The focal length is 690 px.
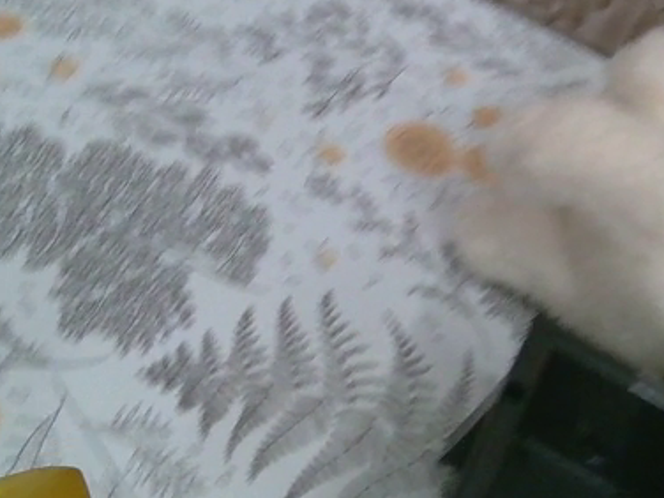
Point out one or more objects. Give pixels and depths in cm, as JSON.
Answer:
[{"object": "fluffy white toy", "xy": [645, 216], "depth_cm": 25.0}]

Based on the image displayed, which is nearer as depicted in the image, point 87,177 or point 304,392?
point 304,392

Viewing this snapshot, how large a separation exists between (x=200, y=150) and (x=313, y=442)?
0.162 meters

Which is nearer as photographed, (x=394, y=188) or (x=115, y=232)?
(x=115, y=232)

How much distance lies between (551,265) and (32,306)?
0.227m

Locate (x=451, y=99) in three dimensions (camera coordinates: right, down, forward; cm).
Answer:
(7.3, -9.1, 41.4)

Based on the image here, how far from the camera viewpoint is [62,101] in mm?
369

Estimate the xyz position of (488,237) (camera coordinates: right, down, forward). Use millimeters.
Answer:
(75, -6, 323)

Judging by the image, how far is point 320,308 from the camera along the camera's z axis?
32.5 centimetres

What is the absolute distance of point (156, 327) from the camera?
309 millimetres

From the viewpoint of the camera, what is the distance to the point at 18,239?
323mm

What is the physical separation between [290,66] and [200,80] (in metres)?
0.053

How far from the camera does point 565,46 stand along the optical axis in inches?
18.20

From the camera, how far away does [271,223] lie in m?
0.347

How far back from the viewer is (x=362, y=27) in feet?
1.435

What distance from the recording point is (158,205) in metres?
0.343

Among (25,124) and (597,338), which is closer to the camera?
(597,338)

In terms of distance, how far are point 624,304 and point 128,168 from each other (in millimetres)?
242
